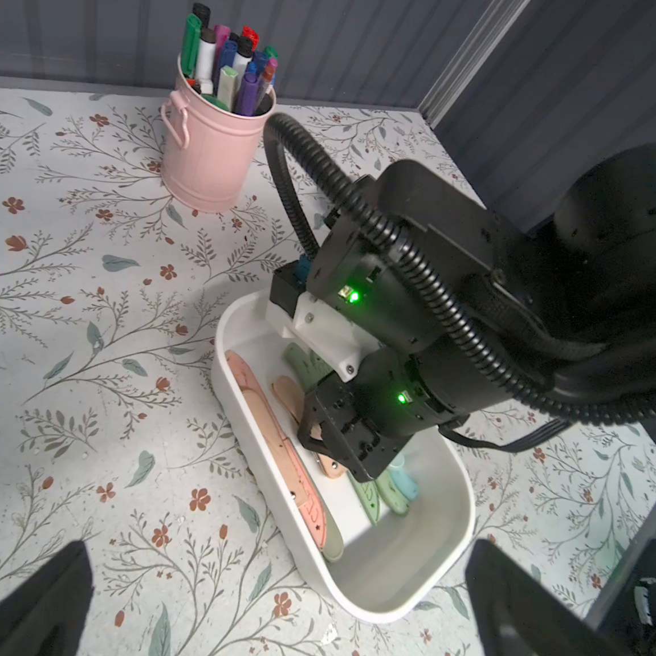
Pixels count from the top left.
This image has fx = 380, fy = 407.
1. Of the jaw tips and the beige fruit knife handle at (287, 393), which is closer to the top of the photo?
the beige fruit knife handle at (287, 393)
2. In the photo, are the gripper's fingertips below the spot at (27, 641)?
no
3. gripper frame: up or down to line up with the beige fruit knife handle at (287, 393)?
down
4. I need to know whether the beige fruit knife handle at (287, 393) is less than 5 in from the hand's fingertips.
no
